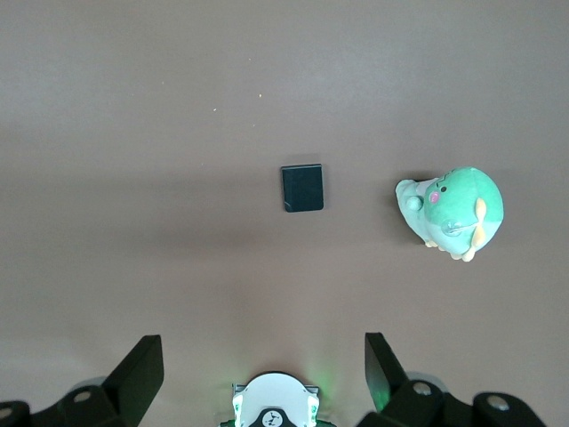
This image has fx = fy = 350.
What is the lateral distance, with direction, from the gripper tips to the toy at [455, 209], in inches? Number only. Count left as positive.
-9.5

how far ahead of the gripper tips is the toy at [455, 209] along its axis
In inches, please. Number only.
11.9

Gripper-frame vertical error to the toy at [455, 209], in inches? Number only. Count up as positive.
1.3

